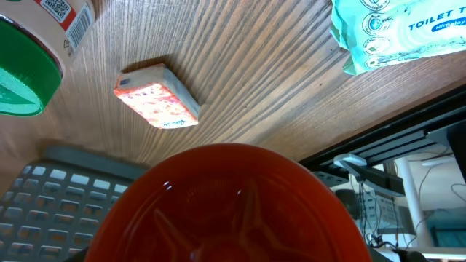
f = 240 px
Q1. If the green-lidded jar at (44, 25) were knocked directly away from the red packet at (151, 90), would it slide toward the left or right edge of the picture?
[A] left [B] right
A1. [A] left

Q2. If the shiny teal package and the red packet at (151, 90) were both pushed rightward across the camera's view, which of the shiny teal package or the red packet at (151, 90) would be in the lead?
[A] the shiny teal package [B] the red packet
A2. [A] the shiny teal package

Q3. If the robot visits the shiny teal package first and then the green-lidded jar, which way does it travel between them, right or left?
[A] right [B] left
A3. [B] left

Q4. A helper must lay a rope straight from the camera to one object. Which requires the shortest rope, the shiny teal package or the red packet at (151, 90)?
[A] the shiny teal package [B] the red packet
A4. [A] the shiny teal package

